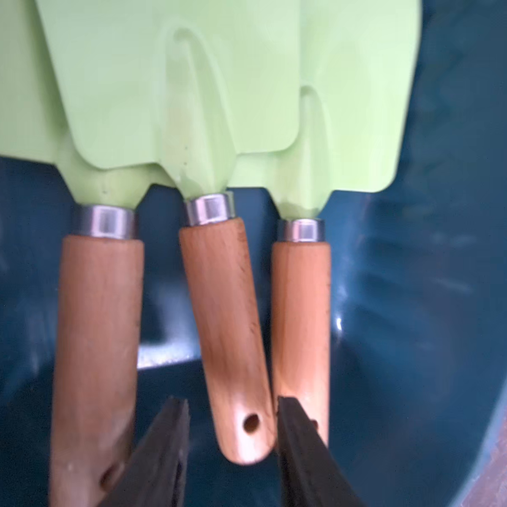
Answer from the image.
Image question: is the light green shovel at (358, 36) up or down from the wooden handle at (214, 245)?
up
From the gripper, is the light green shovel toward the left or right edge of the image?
right
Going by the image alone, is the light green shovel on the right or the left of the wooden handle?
right
